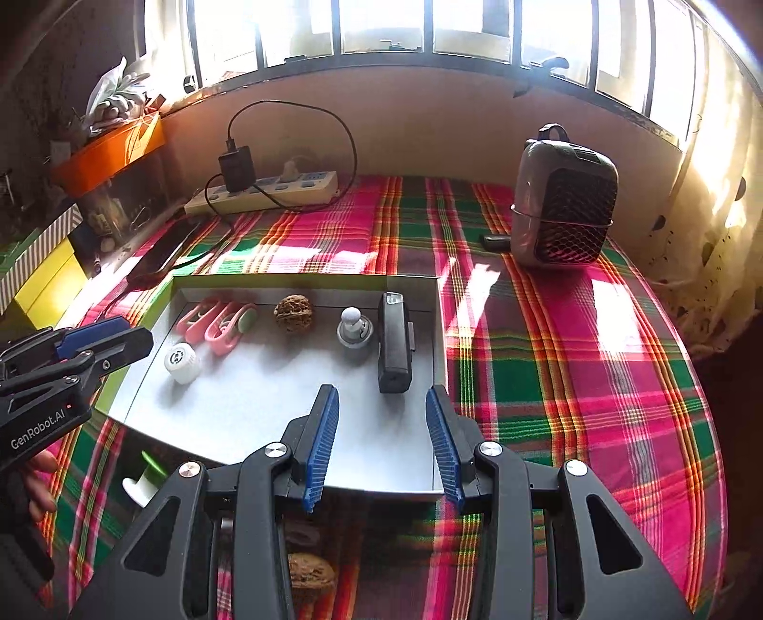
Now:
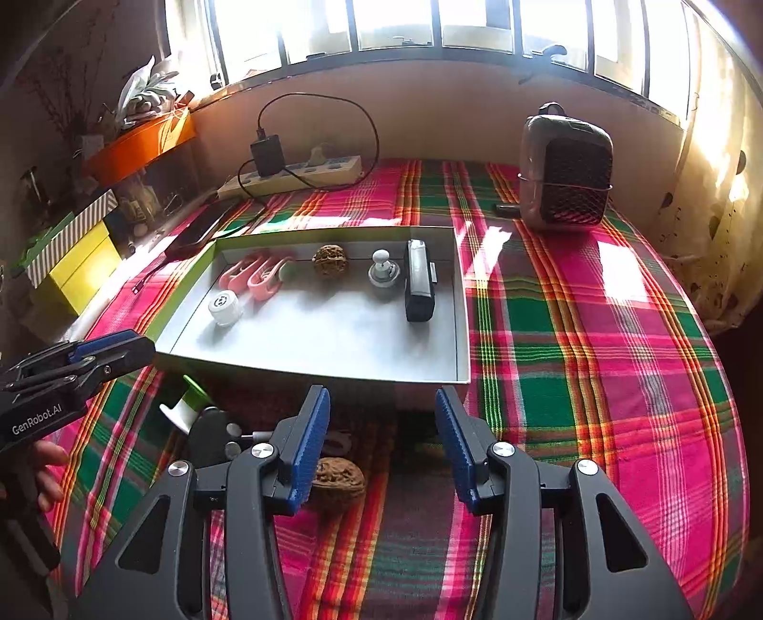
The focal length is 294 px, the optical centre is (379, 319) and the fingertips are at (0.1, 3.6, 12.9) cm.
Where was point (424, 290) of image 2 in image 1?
[400, 363]
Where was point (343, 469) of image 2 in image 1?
[312, 569]
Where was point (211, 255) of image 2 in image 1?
[168, 293]
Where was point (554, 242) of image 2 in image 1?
[547, 284]
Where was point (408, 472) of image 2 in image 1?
[380, 562]
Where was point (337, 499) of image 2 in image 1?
[308, 595]
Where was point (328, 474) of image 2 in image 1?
[297, 575]
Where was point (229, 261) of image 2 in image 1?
[188, 300]
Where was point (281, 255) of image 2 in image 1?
[242, 301]
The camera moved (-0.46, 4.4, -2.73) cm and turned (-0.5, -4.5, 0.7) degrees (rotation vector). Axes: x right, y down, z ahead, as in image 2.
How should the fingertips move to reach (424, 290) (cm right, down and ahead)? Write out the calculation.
In image 1: (400, 363)
Lens distortion: small
Without the rotation = (400, 363) rotated by (0.5, 4.5, -0.7) degrees = (424, 360)
Disparity in y = 360 - 290 = 70 px
Pixels from centre = 360 - 319 = 41 px
Depth = (focal length * move down - pixels from centre * move ahead) / disparity = (294 * 4.4 - 41 * (-2.73)) / 70 = (1293.6 - (-111.93)) / 70 = 1405.53 / 70 = 20.1 cm
Right of the camera = (x - centre x) * depth / focal length = (424 - 379) * 20.1 / 294 = 3.1 cm
Down from the camera = (y - centre y) * depth / focal length = (290 - 319) * 20.1 / 294 = -2.0 cm
Offset = (right, down, depth) - fingertips = (3.1, -2.0, 20.1) - (0.1, 3.6, 12.9) = (3.0, -5.6, 7.2) cm
Between the fingers? no
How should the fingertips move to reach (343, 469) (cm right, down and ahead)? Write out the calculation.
In image 1: (312, 569)
Lens distortion: too large to triangulate
Estimated depth: about 12.7 cm
Right of the camera: about -1.7 cm
Down from the camera: about 7.1 cm
Offset = (right, down, depth) - fingertips = (-1.7, 7.1, 12.7) - (0.1, 3.6, 12.9) = (-1.8, 3.5, -0.2) cm
Between the fingers? no
